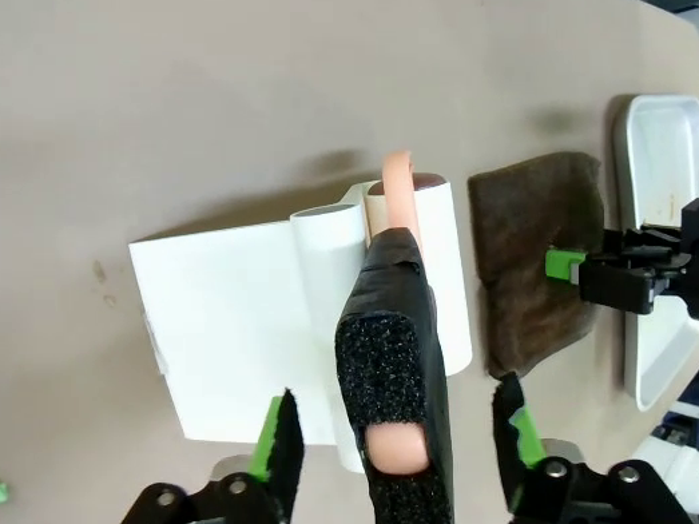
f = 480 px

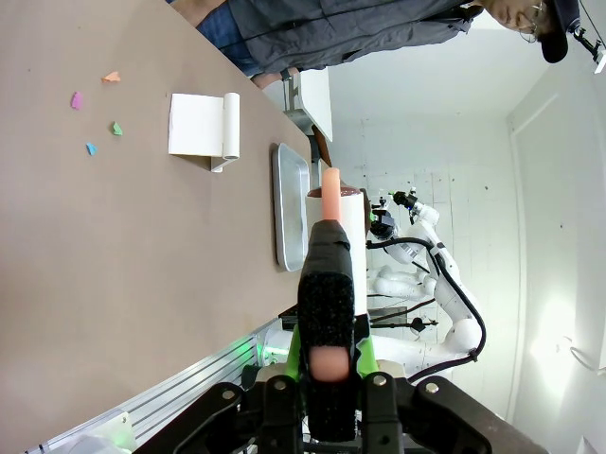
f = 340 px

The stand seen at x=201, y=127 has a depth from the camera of 51 centimeters.
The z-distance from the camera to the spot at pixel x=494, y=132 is 327 centimeters.
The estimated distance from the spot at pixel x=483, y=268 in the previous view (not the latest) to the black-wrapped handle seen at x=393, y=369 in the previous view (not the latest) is 24 centimeters.
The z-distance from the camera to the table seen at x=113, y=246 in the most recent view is 38 centimeters.
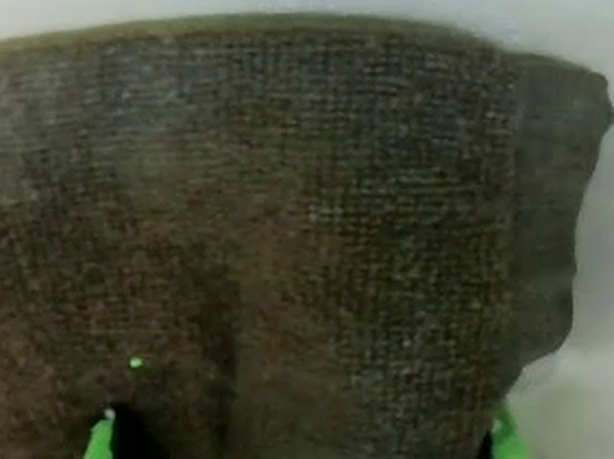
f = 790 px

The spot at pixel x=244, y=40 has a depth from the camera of 12 centimeters.
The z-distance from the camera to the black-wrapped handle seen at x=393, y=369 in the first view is 10 centimeters.
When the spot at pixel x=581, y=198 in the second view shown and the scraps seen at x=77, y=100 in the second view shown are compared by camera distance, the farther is the spot at pixel x=581, y=198 in the second view shown.
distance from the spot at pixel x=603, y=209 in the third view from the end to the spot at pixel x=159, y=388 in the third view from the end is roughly 38 centimeters
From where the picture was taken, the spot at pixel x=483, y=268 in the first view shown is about 33 centimeters away.
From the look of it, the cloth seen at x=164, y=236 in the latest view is 13 centimeters from the camera.
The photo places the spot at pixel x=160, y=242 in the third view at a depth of 13 centimeters.
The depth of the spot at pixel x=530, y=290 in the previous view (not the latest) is 302 centimeters.
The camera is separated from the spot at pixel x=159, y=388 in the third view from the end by 22 centimeters.
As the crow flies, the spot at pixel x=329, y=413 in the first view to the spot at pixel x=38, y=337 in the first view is 14 centimeters.
